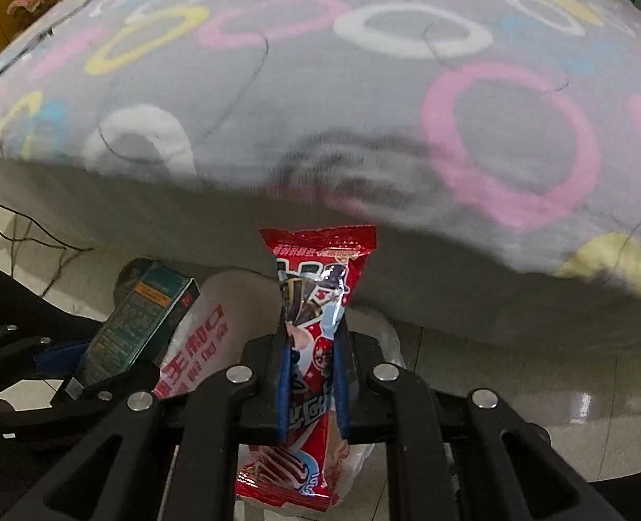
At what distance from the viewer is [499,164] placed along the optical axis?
0.120 metres

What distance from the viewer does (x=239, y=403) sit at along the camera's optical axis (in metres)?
0.070

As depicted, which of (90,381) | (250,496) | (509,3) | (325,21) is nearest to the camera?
(250,496)

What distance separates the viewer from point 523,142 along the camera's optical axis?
121 mm

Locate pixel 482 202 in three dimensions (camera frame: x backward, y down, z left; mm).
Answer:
(-121, -23, -68)

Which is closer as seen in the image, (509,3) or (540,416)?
(509,3)

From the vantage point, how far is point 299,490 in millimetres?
97

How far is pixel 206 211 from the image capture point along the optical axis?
18.5 cm

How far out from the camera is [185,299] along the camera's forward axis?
177 millimetres

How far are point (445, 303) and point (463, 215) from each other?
0.126 metres

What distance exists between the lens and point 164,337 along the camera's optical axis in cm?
16.4

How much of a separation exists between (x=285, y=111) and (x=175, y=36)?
140mm

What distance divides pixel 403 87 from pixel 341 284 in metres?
0.102

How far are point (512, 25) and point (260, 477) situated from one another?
34.0 cm

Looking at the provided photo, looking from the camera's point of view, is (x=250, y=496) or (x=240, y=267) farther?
(x=240, y=267)

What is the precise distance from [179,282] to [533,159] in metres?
0.200

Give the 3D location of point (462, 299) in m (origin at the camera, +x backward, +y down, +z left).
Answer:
(-0.208, 0.029, -0.098)

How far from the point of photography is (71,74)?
0.183 metres

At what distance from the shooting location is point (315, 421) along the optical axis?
97 millimetres

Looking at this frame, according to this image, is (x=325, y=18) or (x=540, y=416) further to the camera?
(x=540, y=416)

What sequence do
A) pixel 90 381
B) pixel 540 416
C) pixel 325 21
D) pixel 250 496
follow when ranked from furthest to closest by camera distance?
1. pixel 540 416
2. pixel 325 21
3. pixel 90 381
4. pixel 250 496

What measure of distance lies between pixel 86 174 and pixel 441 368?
549mm

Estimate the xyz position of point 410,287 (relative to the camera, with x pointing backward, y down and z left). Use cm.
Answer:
(-22.3, 2.0, -6.4)
